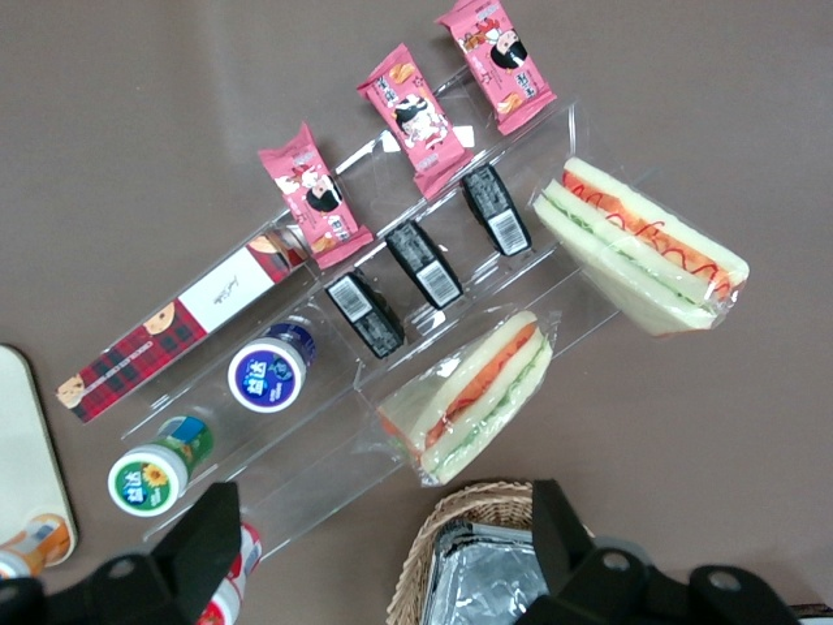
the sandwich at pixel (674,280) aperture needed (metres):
0.066
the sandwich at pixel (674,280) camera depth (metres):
0.299
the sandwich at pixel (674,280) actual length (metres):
0.149
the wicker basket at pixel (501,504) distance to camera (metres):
0.565
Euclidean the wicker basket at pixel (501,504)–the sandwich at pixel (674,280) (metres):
0.361
